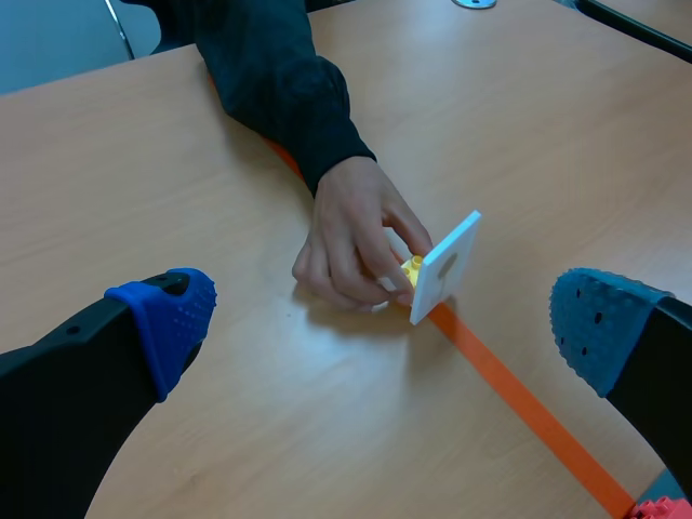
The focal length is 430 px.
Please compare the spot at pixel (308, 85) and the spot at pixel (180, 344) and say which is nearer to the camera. The spot at pixel (180, 344)
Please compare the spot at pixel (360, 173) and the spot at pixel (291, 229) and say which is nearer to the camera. The spot at pixel (360, 173)
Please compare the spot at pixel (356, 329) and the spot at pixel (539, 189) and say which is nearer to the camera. The spot at pixel (356, 329)
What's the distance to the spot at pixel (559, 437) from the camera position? 284 mm
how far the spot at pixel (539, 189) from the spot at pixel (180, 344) 399 mm
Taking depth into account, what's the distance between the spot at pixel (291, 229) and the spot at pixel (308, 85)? 125 mm
